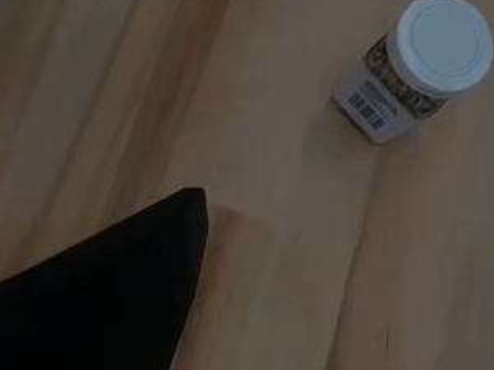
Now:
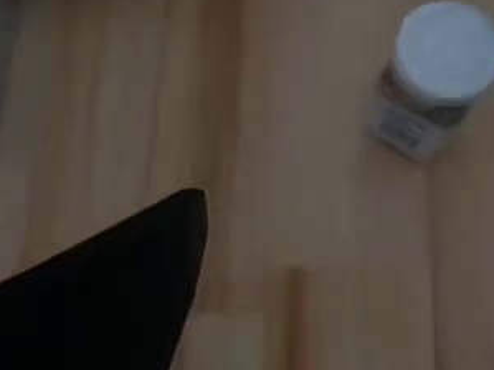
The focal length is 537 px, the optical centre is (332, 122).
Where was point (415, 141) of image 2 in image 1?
[379, 121]
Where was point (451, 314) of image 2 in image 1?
[364, 295]
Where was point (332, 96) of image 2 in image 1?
[310, 58]
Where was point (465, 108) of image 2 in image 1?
[440, 102]
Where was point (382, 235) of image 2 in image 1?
[320, 204]
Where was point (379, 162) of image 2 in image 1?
[336, 134]
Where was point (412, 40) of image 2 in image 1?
[414, 22]
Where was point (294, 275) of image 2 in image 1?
[225, 219]
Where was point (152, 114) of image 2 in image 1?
[124, 21]
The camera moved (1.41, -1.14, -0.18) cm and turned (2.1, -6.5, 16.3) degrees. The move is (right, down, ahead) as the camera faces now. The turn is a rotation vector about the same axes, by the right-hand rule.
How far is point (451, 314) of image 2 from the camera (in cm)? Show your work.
In image 1: (364, 295)
Lens distortion: small
Corrected for the turn = (364, 295) rotated by (-2.1, 6.5, -16.3) degrees = (478, 295)
Disparity in x = 478 − 451 = 27 px
Pixels from centre = 478 − 332 = 146 px
Depth = (focal length × move right − pixels from centre × move ahead) ÷ disparity = (537 × 1.41 − 146 × (-0.18)) ÷ 27 = (757.17 − (-26.28)) ÷ 27 = 783.45 ÷ 27 = 29.0 cm
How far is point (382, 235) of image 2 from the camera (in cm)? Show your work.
In image 1: (320, 204)
Lens distortion: small
Corrected for the turn = (320, 204) rotated by (-2.1, 6.5, -16.3) degrees = (407, 216)
Disparity in x = 407 − 382 = 25 px
Pixels from centre = 407 − 332 = 75 px
Depth = (focal length × move right − pixels from centre × move ahead) ÷ disparity = (537 × 1.41 − 75 × (-0.18)) ÷ 25 = (757.17 − (-13.5)) ÷ 25 = 770.67 ÷ 25 = 30.8 cm
